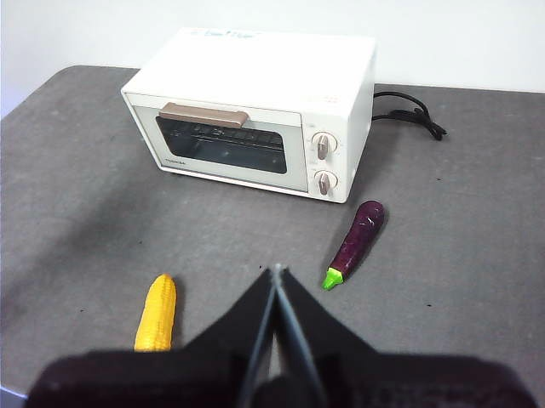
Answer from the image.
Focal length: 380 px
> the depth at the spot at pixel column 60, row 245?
666 millimetres, roughly.
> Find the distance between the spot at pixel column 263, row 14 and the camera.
The spot at pixel column 263, row 14 sits about 835 millimetres away.
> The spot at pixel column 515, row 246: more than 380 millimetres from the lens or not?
Yes
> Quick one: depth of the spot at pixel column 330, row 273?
The depth is 550 millimetres.
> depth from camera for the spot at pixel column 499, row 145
Around 713 millimetres.
